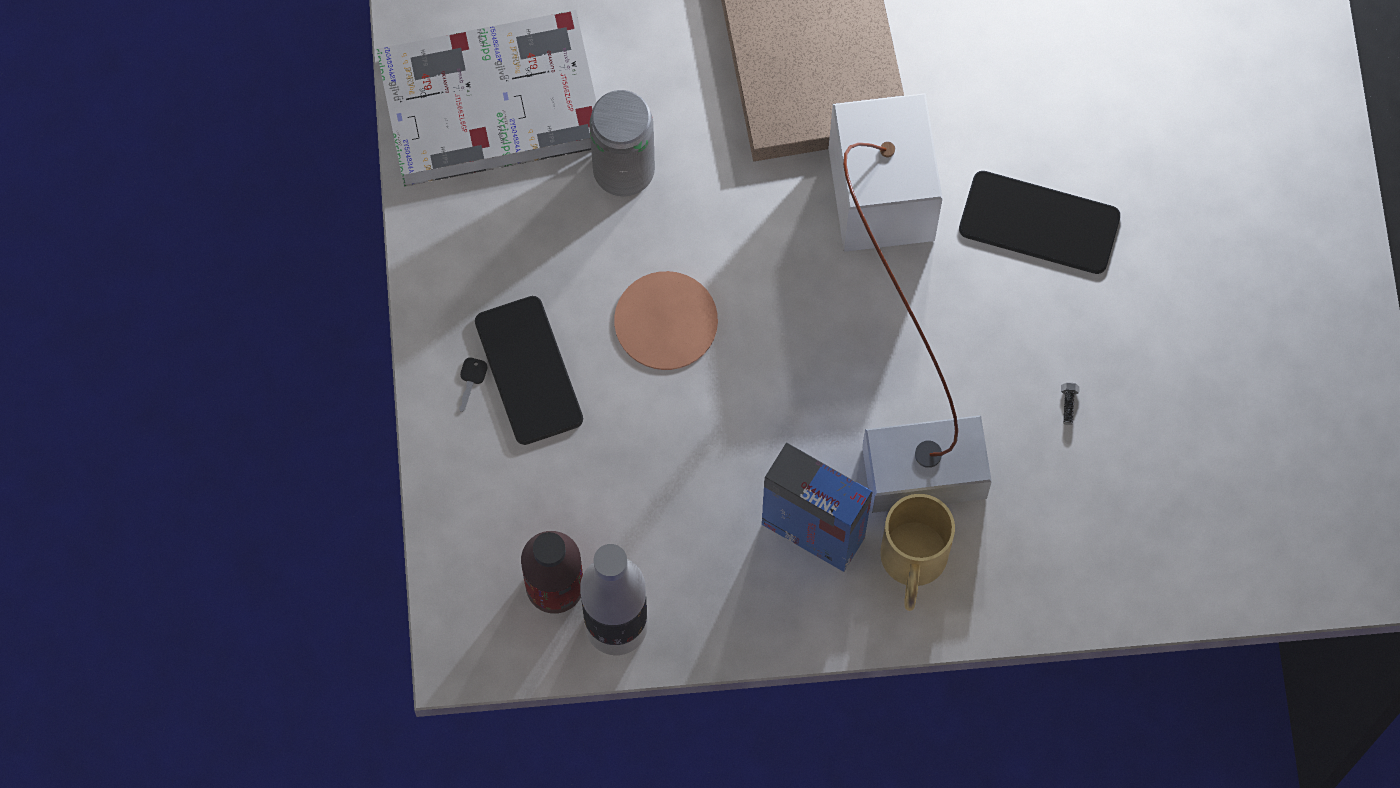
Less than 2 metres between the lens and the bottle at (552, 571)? Nope.
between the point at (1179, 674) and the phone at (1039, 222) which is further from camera The point at (1179, 674) is further.
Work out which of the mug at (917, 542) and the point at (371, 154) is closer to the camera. The mug at (917, 542), I think.
